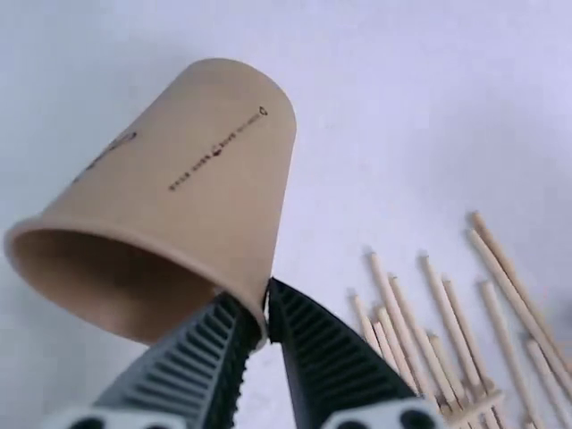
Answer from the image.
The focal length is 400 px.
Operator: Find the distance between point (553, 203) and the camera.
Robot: 230 millimetres
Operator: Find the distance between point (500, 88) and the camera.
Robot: 234 millimetres
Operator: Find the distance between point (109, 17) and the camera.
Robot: 243 millimetres
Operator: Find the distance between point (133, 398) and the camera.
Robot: 80 millimetres
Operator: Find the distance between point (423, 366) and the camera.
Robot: 225 millimetres
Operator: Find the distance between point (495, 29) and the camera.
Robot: 237 millimetres
